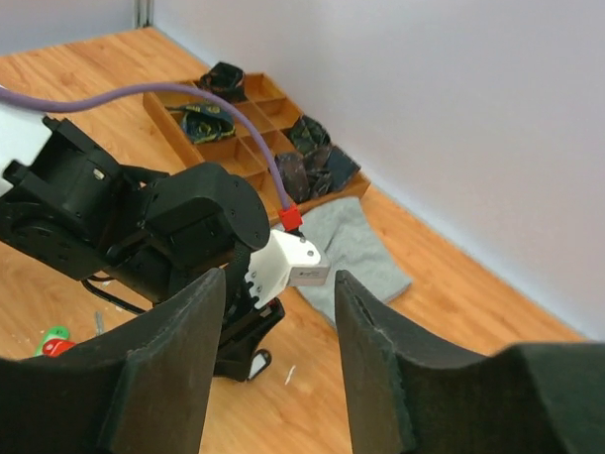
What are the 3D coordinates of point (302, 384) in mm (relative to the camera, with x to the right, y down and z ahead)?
(0, 191, 467)

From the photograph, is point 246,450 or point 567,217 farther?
point 567,217

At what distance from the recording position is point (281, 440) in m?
0.420

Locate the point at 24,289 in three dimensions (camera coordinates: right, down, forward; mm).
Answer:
(-319, 72, 431)

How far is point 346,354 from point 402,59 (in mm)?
635

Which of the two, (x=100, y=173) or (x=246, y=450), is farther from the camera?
(x=246, y=450)

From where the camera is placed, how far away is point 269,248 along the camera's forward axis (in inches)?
13.03

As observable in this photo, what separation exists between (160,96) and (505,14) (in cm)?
56.1

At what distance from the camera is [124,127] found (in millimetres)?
648

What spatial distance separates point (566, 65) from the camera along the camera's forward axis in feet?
1.732

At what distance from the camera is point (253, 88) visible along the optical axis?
0.800 metres

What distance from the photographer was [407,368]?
0.057 m

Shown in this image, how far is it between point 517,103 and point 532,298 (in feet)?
1.158

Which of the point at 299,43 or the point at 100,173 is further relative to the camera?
the point at 299,43

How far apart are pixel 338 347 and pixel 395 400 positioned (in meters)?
0.474

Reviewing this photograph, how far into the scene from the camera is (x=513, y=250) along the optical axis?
0.697 meters

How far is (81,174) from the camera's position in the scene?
239 millimetres

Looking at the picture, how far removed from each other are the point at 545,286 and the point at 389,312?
733mm

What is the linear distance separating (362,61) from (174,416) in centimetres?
69.6

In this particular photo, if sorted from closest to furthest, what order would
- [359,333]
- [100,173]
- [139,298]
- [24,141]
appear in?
[359,333] → [24,141] → [100,173] → [139,298]

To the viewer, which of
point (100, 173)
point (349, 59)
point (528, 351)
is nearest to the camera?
point (528, 351)

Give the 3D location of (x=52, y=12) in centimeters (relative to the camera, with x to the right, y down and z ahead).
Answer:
(-48.8, -42.0, 73.8)

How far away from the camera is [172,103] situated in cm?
70.7
